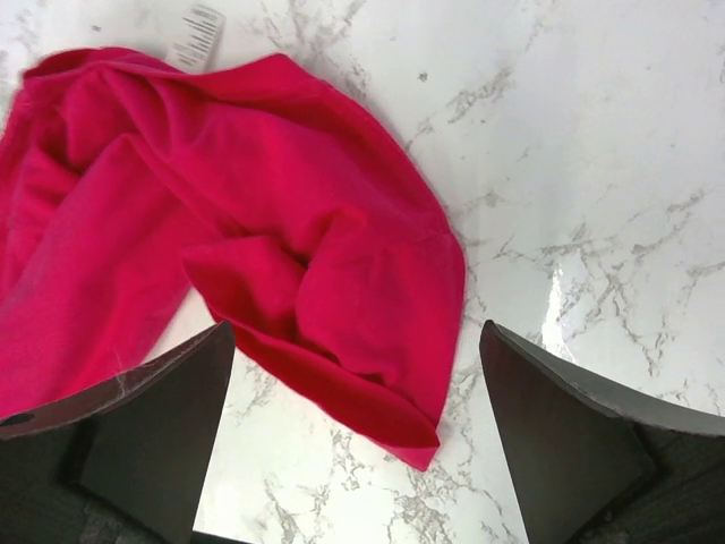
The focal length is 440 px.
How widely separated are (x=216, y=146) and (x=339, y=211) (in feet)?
0.269

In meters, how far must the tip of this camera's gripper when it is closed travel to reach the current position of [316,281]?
0.084

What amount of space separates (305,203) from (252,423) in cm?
16.7

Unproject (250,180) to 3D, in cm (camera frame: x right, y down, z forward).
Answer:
(-6.0, -5.0, 24.1)

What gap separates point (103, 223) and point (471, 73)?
227 millimetres

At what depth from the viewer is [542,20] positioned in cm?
22.1

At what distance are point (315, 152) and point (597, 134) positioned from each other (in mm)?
143

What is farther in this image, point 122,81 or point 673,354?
point 122,81

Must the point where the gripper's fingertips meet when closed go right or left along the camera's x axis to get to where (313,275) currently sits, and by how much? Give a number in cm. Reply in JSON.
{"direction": "left", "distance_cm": 2.2}

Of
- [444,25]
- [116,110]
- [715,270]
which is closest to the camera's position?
[715,270]

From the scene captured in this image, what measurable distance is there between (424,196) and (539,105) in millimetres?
74

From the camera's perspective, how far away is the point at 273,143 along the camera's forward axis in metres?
0.236

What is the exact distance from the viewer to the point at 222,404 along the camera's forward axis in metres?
0.139

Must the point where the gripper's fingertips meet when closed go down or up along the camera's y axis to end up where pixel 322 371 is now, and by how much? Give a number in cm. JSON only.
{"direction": "down", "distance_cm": 3.5}

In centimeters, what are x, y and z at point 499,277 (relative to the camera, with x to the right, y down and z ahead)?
(7.6, 0.2, 24.4)

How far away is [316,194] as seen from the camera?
0.735ft

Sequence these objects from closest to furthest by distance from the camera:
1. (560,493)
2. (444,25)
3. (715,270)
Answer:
(560,493)
(715,270)
(444,25)

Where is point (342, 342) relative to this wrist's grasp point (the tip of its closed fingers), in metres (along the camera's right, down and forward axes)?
(-0.008, 0.017, 0.093)

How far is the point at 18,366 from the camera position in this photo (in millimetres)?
285

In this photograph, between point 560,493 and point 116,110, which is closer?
point 560,493

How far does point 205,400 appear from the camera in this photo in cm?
12.4

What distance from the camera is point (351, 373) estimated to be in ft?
0.829

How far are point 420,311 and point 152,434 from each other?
16.8 cm

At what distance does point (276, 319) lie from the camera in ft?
0.818

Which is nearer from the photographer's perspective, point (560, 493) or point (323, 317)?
point (560, 493)

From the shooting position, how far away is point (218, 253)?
0.239 meters

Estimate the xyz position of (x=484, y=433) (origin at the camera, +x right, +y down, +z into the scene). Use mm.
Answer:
(72, 94, 258)
